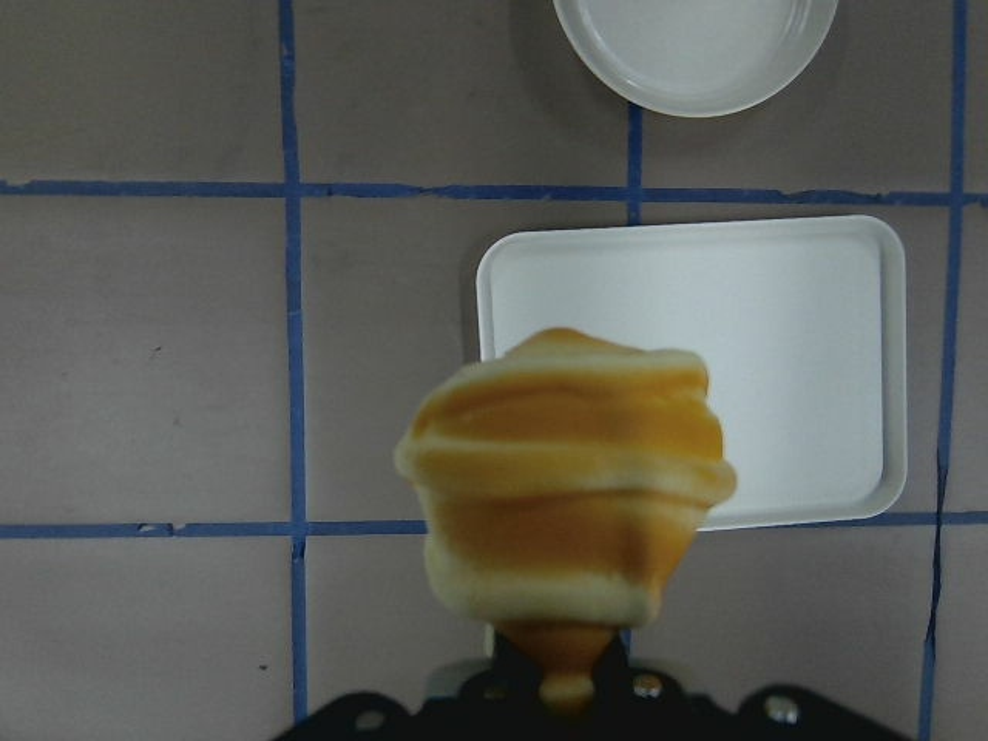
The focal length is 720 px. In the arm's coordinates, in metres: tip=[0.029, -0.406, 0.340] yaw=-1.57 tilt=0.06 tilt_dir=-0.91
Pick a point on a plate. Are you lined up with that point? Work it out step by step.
Plate: pixel (684, 57)
Spot straight below the gripper: (550, 631)
Gap right in the image ≈ 0.132 m
Gap up in the image ≈ 0.246 m
Image right, in the arm's axes = (cos(yaw), sin(yaw)) = (cos(-1.57), sin(-1.57)) = (0.001, -1.000)
Image up, in the arm's axes = (-sin(yaw), cos(yaw)) = (1.000, 0.001)
Move = gap right × image right + gap up × image up = 0.132 × (0.001, -1.000) + 0.246 × (1.000, 0.001) = (0.246, -0.132) m
New position = tip + move = (0.029, -0.406) + (0.246, -0.132) = (0.275, -0.538) m
Distance to move = √(0.246² + (-0.132)²) = 0.279 m
Lined up (within 0.02 m)? 0.279 ≥ 0.02, so no
